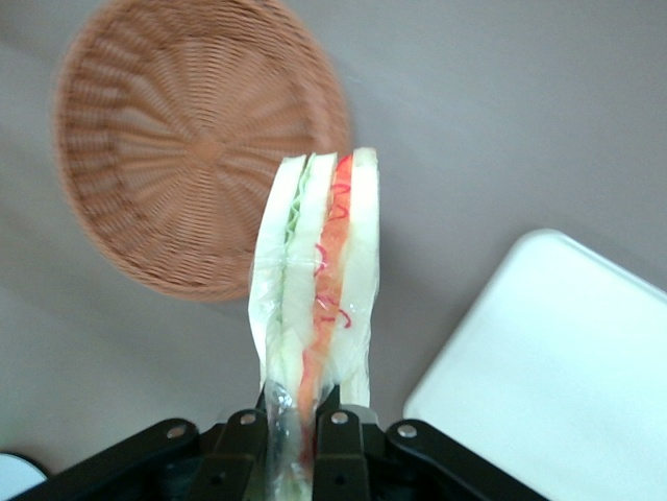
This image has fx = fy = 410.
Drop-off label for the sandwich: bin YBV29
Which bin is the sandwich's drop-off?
The sandwich's drop-off is bin YBV29.
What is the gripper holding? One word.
Sandwich
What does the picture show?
A black gripper holds a wrapped sandwich over a grey surface, with a round wicker basket and a white, flat-looking object nearby.
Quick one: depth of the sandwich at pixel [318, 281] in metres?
0.156 m
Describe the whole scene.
A black gripper holds a wrapped sandwich with white bread and green and orange-red layers above a grey surface. A round brown wicker basket lies at the upper left, and a white object with rounded corners is at the right. Part of another pale, rounded object shows at the lower left edge.
